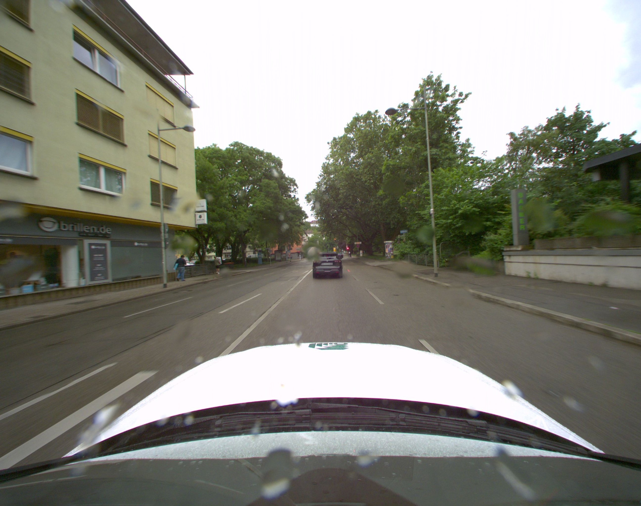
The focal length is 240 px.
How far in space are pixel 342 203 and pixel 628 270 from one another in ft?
107

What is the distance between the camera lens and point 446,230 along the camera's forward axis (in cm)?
1663

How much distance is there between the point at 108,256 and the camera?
495 inches

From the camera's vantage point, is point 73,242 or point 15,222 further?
point 73,242

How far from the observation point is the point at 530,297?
259 inches

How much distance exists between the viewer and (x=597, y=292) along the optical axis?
674cm

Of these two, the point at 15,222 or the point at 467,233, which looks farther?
the point at 467,233

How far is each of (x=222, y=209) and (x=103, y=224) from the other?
10.8 meters

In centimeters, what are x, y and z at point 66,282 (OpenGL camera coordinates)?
(-1187, -142, -1103)

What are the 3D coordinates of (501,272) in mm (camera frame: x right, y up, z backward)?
(8453, -980, -11459)

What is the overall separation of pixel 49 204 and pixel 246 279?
956 centimetres

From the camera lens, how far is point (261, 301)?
25.3 ft

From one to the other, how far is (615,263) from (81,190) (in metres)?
20.0

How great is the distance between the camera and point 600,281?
24.8 ft

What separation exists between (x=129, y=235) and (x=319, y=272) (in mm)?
11163

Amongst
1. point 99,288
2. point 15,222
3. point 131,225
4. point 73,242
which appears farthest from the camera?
point 131,225

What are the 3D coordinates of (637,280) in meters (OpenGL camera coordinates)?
(8.71, -0.78, -6.67)

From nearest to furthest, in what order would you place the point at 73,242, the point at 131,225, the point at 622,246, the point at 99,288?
the point at 622,246 < the point at 73,242 < the point at 99,288 < the point at 131,225

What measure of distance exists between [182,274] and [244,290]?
28.3ft

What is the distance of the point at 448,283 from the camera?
32.7ft

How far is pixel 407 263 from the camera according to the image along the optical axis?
2394cm

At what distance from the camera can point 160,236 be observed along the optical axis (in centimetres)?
1598
